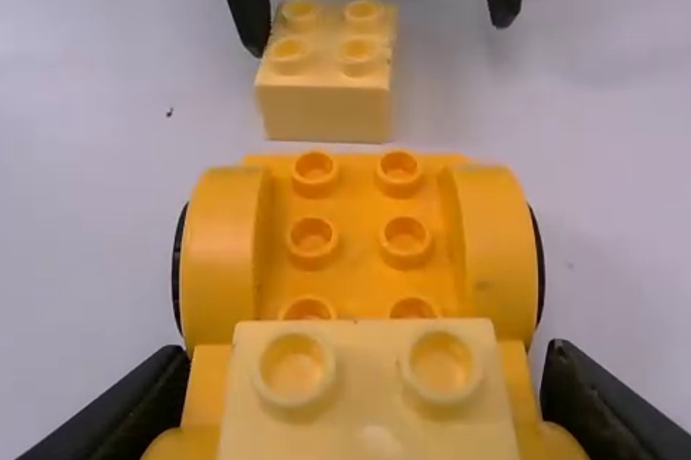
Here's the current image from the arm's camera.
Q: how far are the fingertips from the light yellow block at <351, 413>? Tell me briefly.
About 33 mm.

